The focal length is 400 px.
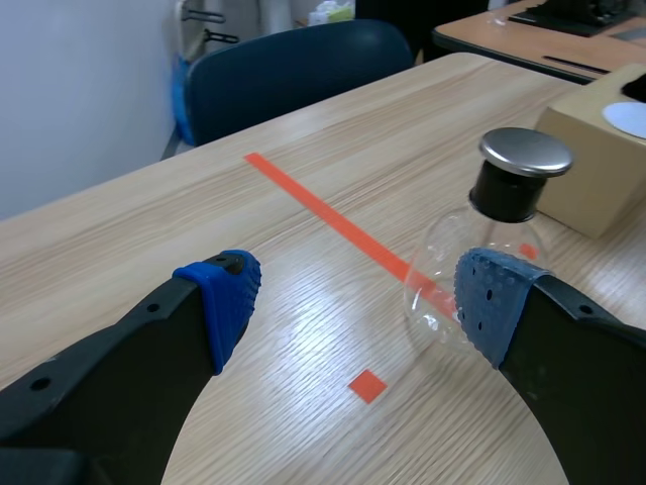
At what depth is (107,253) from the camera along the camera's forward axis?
0.380 m

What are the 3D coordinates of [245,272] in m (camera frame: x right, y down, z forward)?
(-0.025, 0.007, 0.121)

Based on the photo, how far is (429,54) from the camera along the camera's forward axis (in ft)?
3.355

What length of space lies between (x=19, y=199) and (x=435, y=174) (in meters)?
0.939

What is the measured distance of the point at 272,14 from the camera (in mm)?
2410

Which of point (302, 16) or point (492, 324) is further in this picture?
point (302, 16)

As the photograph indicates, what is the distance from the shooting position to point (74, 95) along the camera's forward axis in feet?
3.701

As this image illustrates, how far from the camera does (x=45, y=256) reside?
380 mm

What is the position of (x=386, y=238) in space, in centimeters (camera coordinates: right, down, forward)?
(5.8, -1.1, 38.6)

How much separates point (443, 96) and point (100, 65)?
119.1 cm

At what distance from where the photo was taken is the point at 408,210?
1.366 ft

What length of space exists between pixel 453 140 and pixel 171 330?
19.55 inches

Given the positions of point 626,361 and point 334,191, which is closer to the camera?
point 626,361

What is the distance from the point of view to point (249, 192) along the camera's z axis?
44.3 centimetres

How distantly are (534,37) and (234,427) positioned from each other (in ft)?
3.059

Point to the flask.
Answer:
(482, 243)

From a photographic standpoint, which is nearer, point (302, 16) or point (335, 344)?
point (335, 344)

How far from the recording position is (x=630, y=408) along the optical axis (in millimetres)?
72
